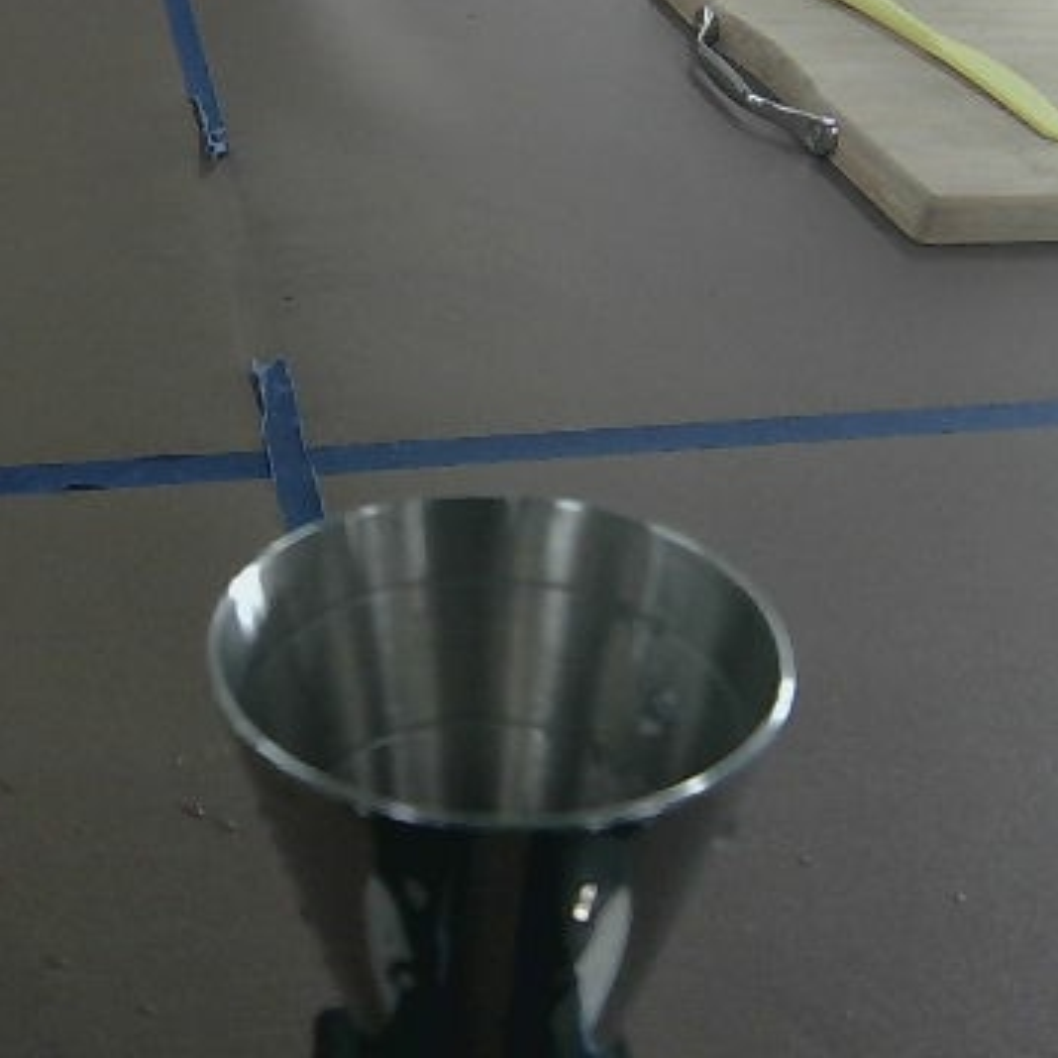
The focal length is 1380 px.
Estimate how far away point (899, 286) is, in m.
0.413
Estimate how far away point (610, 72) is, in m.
0.535
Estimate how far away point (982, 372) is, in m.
0.378
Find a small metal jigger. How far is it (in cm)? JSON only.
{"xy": [500, 708], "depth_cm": 17.6}
